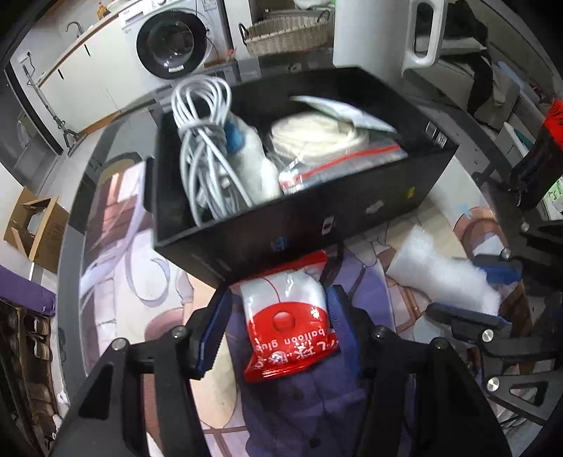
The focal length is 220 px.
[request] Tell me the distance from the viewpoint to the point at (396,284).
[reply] 13.1 centimeters
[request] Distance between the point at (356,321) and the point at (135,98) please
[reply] 183.0 centimeters
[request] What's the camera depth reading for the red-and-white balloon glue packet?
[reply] 10.9 centimeters
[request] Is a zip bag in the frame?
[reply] yes
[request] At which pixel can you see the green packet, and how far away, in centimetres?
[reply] The camera can't see the green packet from here.
